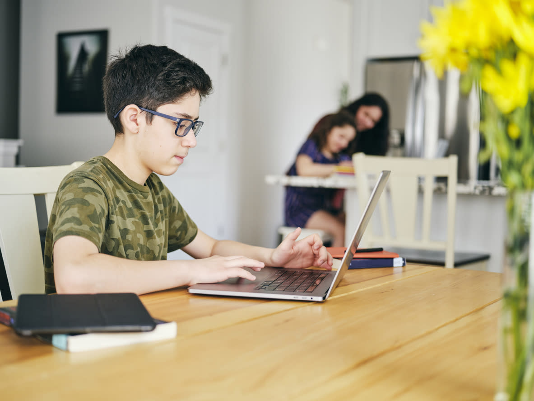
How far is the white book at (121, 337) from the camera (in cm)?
72.4
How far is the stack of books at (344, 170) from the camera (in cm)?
324.6
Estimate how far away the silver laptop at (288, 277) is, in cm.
107.6
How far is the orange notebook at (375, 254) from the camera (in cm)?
147.4
